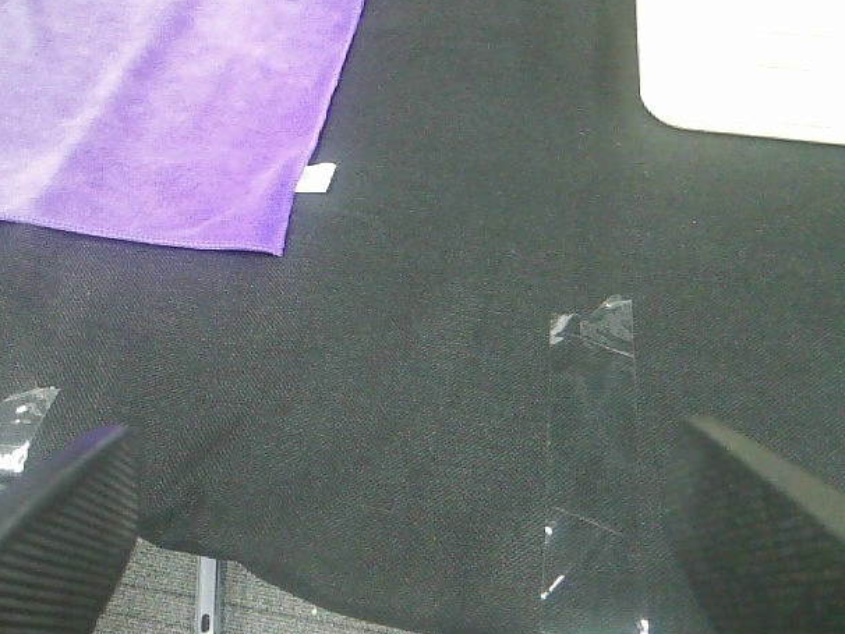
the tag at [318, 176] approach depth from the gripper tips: 343 millimeters
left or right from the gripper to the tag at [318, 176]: left
